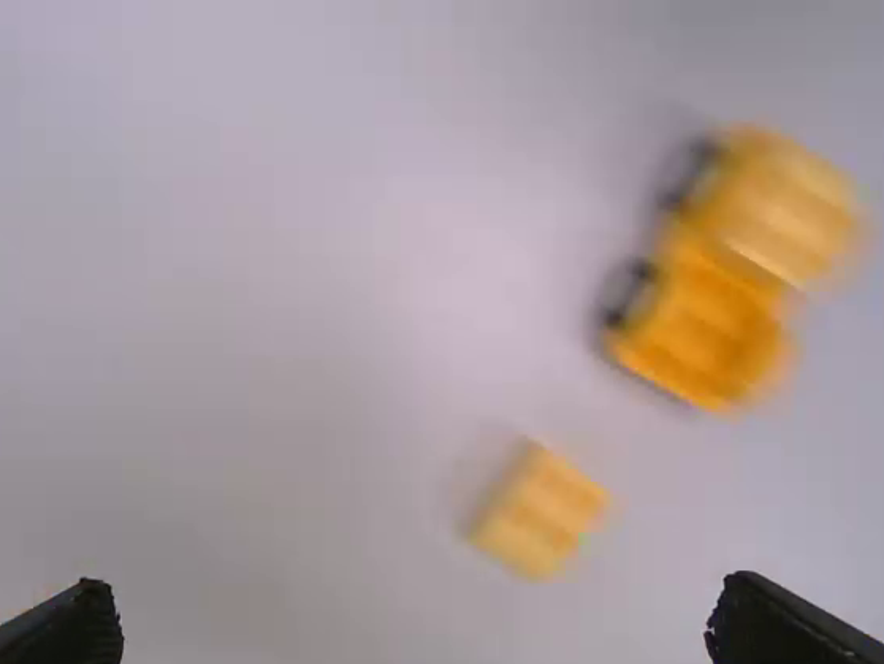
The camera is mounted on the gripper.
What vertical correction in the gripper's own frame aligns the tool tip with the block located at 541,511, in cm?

It's 7.0 cm down.

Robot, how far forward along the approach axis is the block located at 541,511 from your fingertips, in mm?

Roughly 116 mm.

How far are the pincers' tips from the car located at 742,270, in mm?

I'd put it at 183 mm.

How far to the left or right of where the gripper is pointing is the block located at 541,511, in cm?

Maybe 4.6 cm right.

